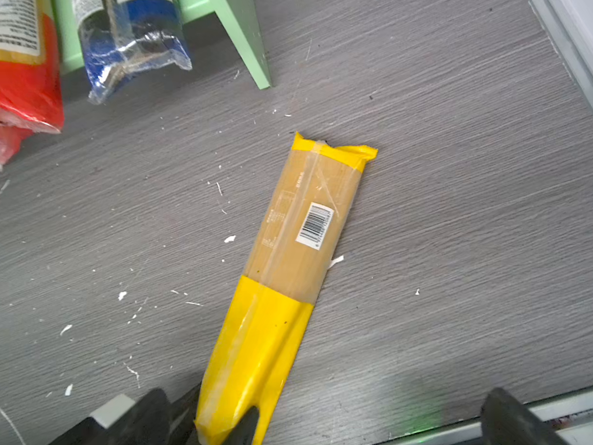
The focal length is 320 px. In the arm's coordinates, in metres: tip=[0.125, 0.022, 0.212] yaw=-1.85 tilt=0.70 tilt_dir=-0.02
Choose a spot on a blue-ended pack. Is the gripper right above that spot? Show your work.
Blue-ended pack: pixel (127, 19)
Spot straight below the gripper: (375, 326)
Error right in the image ~ -0.158 m
Error up in the image ~ 0.209 m
Image right, in the arm's axes = (cos(yaw), sin(yaw)) = (cos(-1.85), sin(-1.85)) = (-0.276, -0.961)
Image up, in the arm's axes = (-sin(yaw), cos(yaw)) = (0.961, -0.276)
Move = error right * image right + error up * image up = -0.158 * (-0.276, -0.961) + 0.209 * (0.961, -0.276) = (0.244, 0.094) m
New position = tip + move = (0.125, 0.022) + (0.244, 0.094) = (0.369, 0.116) m
Length of the move = sqrt(0.244**2 + 0.094**2) = 0.261 m
Lined up (within 0.02 m)? 0.261 >= 0.02, so no
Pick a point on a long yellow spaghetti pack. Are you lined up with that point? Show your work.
Long yellow spaghetti pack: pixel (284, 274)
Spot straight below the gripper: (375, 326)
Error right in the image ~ -0.080 m
Error up in the image ~ 0.045 m
Image right, in the arm's axes = (cos(yaw), sin(yaw)) = (cos(-1.85), sin(-1.85)) = (-0.276, -0.961)
Image up, in the arm's axes = (-sin(yaw), cos(yaw)) = (0.961, -0.276)
Move = error right * image right + error up * image up = -0.080 * (-0.276, -0.961) + 0.045 * (0.961, -0.276) = (0.065, 0.064) m
New position = tip + move = (0.125, 0.022) + (0.065, 0.064) = (0.190, 0.086) m
Length of the move = sqrt(0.065**2 + 0.064**2) = 0.091 m
Lined up (within 0.02 m)? 0.091 >= 0.02, so no
